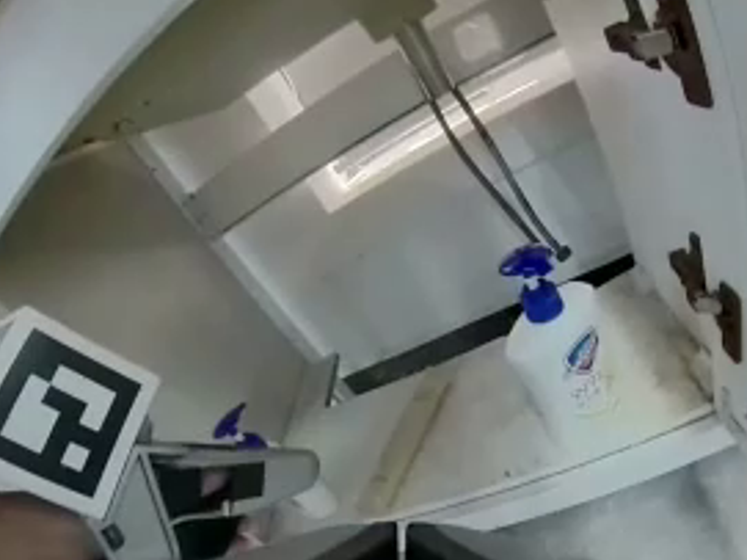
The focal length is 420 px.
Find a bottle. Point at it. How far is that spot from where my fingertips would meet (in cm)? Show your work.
Where the fingertips would meet: at (382, 511), depth ≈ 10.7 cm
Bottle: at (558, 354), depth ≈ 30.6 cm
Ahead = object depth − fingertip depth = 30.6 − 10.7 = 19.9 cm
Right of the fingertips ≈ 12.0 cm
Down from the fingertips ≈ -2.3 cm
Distance = √(ahead² + right² + down²) = √(19.9² + 12.0² + (-2.3)²) = 23.4 cm
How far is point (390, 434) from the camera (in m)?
0.53
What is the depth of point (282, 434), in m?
0.64
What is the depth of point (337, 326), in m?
0.84
